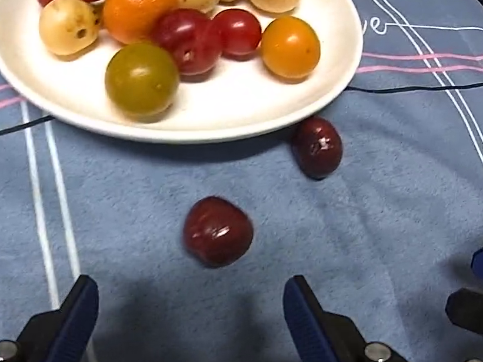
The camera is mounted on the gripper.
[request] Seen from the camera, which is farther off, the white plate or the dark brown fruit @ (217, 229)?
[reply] The white plate.
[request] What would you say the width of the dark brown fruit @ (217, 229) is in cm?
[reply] 3.1 centimeters.
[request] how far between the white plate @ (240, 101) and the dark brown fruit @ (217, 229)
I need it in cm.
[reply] 8.6 centimeters.
